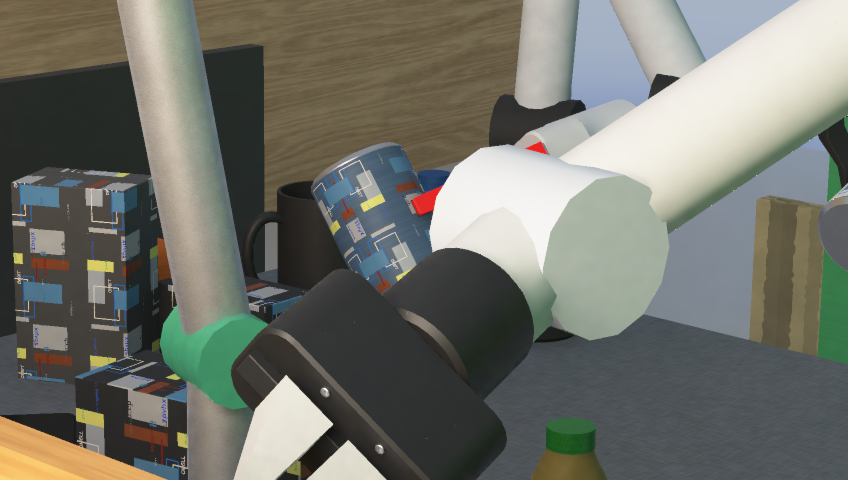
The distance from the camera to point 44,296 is 1.66 metres.
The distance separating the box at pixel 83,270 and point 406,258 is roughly 0.32 metres.
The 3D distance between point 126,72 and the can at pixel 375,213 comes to 0.67 metres.
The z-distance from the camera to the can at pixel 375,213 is 1.47 metres.
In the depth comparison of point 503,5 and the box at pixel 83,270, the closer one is the box at pixel 83,270.
